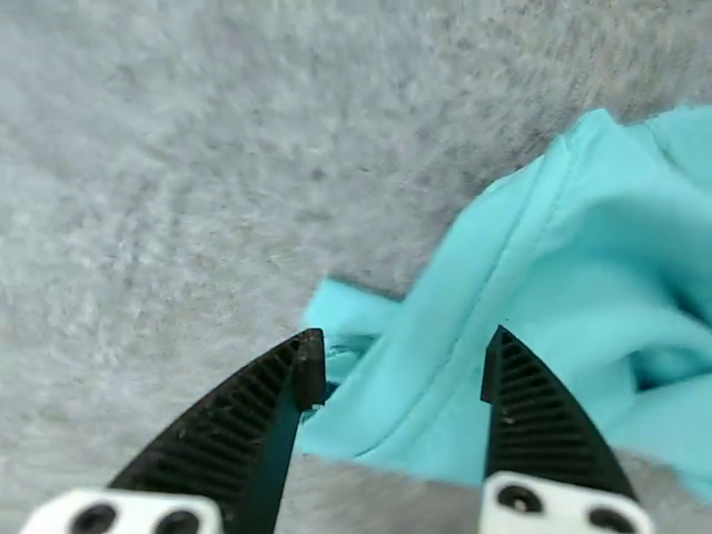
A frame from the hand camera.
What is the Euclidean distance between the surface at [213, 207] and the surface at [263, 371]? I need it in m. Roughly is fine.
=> 0.08 m
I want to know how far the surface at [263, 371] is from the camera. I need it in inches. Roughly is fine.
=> 4 in
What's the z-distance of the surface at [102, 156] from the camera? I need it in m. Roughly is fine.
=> 0.17 m
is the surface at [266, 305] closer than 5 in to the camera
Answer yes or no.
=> no
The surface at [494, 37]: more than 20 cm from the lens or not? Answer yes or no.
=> no
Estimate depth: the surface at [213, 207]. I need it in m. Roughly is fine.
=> 0.17 m
